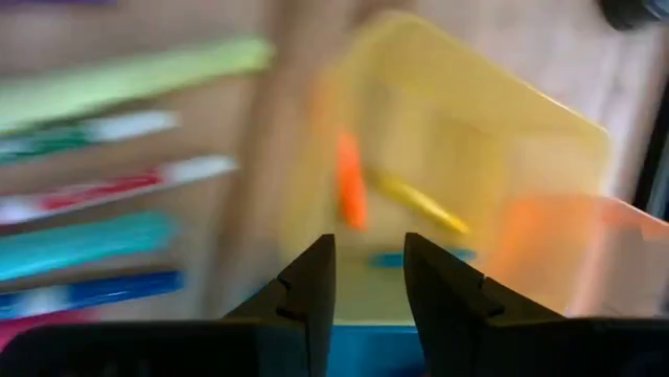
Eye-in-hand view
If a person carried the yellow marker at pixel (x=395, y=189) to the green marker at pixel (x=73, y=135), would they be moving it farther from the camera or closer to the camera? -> Closer
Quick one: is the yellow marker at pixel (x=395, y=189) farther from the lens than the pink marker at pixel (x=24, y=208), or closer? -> Farther
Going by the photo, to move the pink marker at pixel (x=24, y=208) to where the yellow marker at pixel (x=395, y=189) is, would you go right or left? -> Right
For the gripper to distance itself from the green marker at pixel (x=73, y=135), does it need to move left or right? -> Right
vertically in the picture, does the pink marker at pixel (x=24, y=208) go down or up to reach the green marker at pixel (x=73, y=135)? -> Up
